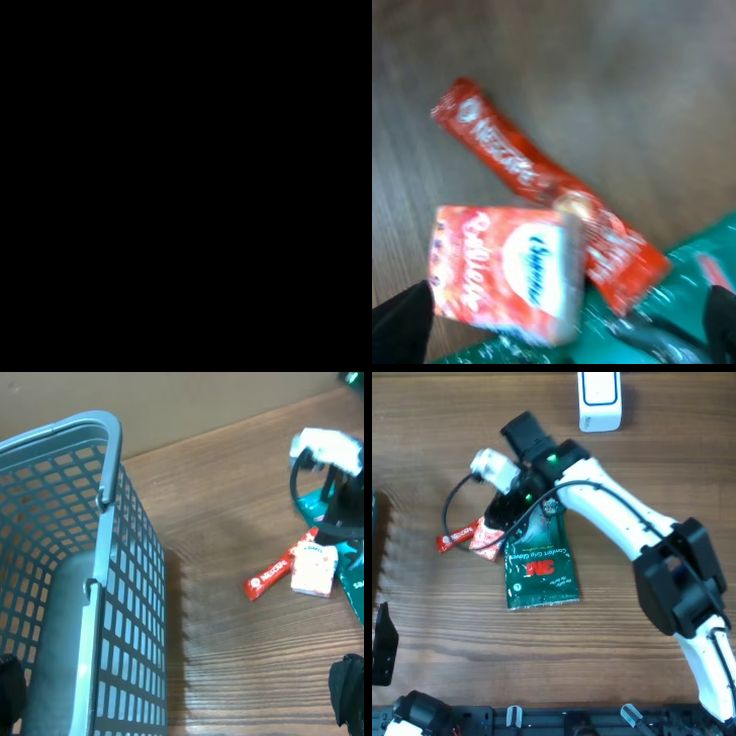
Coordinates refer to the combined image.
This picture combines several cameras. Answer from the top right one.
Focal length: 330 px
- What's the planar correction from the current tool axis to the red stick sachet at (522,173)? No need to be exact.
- 24mm to the left, 6mm up
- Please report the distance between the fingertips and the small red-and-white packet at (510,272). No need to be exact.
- 48mm
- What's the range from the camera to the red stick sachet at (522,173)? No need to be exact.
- 164mm
